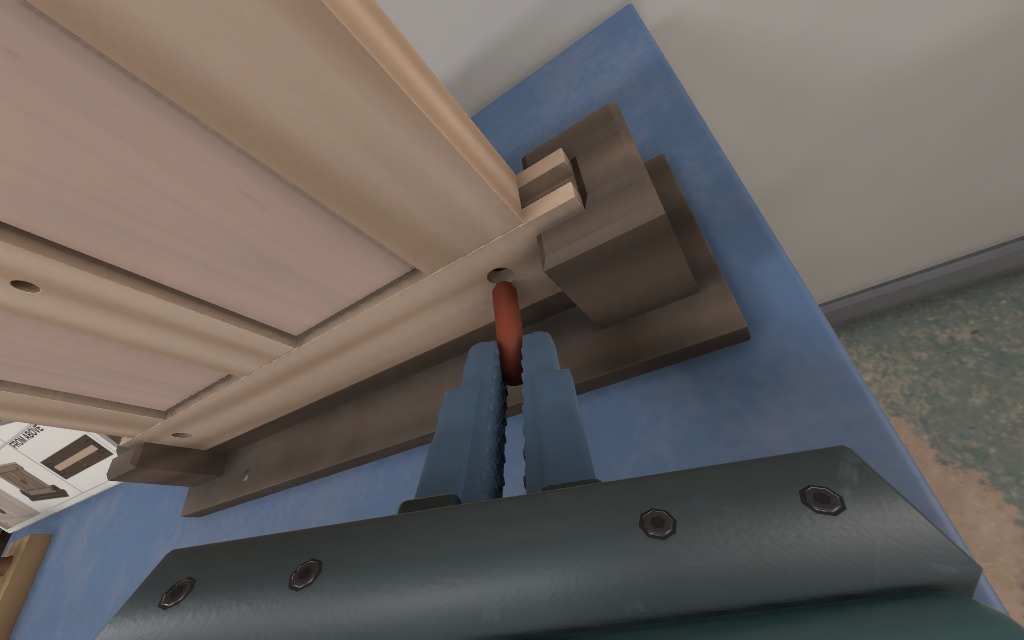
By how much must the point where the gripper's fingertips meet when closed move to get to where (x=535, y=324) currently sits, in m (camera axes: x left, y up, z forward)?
(-0.011, 0.013, 0.047)

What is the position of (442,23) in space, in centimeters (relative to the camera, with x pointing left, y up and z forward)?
(5.1, 21.7, 29.8)

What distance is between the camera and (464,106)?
1.153 ft

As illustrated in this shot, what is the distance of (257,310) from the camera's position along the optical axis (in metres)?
0.172

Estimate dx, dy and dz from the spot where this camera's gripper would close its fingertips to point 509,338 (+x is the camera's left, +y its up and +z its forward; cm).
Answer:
(0.2, 0.8, -0.6)

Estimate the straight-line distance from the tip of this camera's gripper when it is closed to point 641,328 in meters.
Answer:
0.056

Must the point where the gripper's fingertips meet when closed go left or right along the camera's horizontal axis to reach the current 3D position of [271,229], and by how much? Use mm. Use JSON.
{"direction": "left", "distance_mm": 81}

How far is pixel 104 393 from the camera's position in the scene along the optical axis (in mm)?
218

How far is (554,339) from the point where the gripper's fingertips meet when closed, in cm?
4.2

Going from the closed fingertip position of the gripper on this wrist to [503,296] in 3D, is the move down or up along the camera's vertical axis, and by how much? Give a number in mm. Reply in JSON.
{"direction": "up", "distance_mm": 24}

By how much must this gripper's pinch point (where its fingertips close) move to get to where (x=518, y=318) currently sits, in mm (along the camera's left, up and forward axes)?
(-1, 16, 1)

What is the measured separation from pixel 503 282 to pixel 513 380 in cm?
4.1

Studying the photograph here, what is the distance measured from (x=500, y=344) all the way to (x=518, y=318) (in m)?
0.013

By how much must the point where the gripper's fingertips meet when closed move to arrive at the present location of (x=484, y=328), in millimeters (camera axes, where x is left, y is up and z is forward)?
(14, 11, 46)

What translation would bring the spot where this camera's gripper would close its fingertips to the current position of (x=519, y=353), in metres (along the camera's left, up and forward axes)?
(-0.002, 0.003, -0.008)

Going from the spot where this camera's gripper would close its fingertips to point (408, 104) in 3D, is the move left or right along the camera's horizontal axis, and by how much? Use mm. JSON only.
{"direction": "left", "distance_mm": 27}

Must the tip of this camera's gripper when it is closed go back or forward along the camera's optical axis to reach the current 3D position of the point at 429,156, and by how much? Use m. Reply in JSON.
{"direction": "back", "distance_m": 0.037}

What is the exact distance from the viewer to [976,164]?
479mm

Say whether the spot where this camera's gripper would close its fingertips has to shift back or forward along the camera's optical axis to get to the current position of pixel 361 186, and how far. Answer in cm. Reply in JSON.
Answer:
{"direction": "back", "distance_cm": 3.1}
